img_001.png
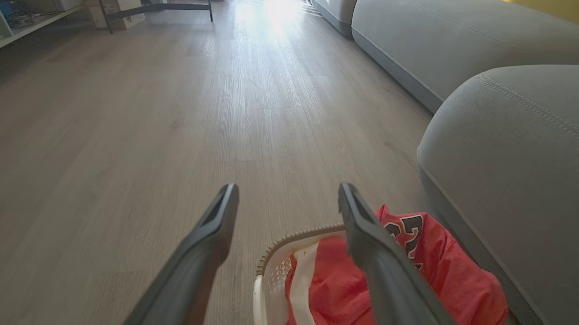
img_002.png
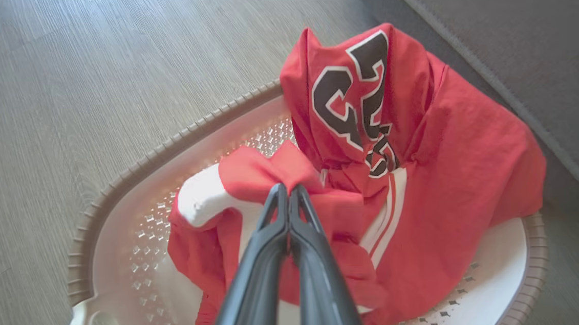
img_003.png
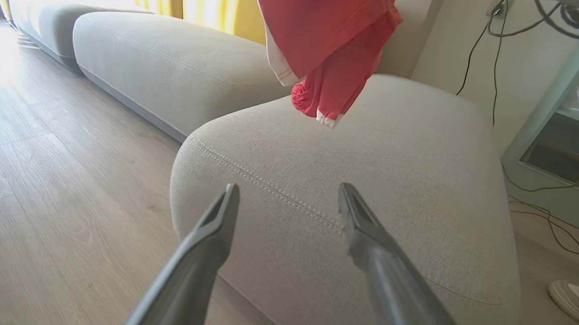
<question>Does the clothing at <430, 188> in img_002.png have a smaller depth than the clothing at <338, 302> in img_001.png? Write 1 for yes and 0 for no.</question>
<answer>1</answer>
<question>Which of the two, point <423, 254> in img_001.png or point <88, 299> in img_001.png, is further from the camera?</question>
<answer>point <88, 299> in img_001.png</answer>
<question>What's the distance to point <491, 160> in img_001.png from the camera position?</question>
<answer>409 millimetres</answer>
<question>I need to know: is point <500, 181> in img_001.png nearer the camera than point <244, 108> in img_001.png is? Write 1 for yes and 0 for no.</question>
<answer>1</answer>
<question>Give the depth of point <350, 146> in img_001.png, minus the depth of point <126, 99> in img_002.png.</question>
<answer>471 millimetres</answer>
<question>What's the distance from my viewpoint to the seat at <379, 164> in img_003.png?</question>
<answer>392 millimetres</answer>
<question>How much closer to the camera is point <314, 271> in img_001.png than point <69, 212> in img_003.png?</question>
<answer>275 millimetres</answer>
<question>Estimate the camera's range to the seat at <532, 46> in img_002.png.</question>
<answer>211 millimetres</answer>
